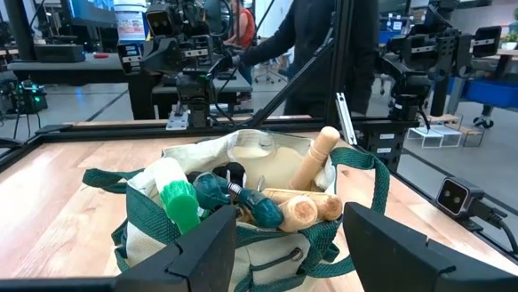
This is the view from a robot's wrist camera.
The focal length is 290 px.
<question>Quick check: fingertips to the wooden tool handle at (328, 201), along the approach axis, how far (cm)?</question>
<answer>It's 5.5 centimetres.</answer>
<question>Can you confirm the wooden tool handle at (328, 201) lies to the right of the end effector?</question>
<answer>yes</answer>
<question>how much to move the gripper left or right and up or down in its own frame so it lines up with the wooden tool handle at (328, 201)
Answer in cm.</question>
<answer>Shift 2.9 centimetres to the right and 2.4 centimetres down.</answer>
